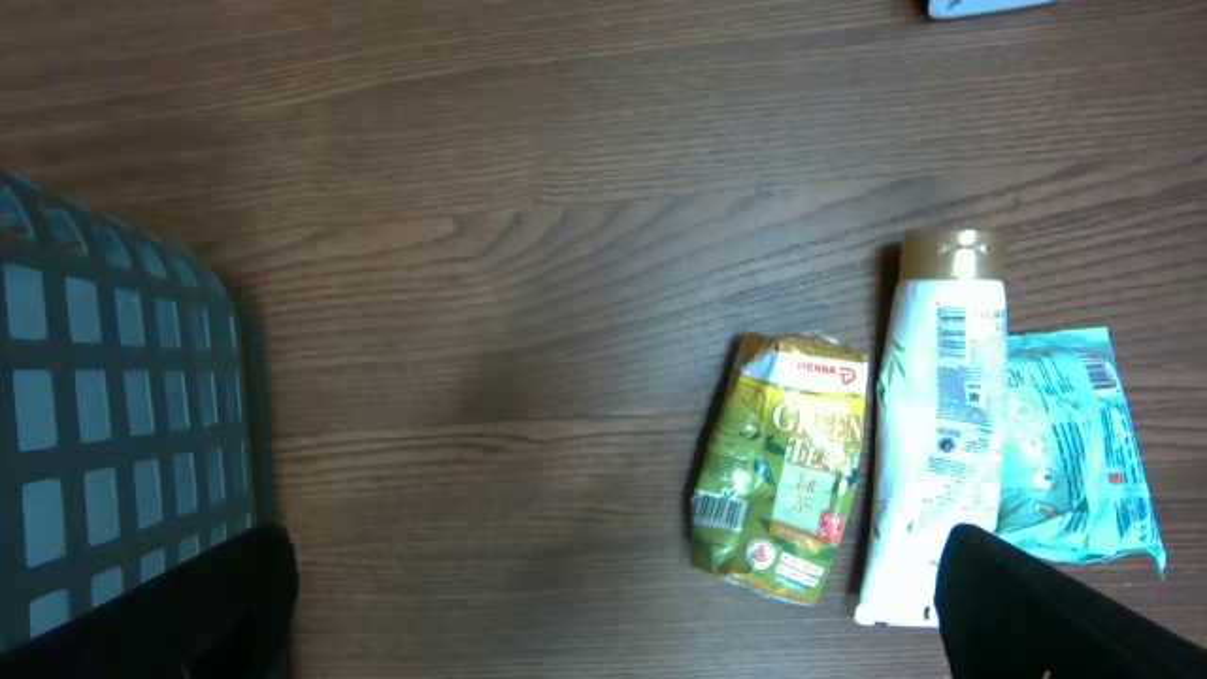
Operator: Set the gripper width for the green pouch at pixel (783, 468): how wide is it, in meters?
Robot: About 0.078 m, judging by the image.
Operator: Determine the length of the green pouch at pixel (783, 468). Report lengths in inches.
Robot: It's about 5.0 in long.
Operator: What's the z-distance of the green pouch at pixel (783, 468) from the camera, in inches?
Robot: About 12.2 in.
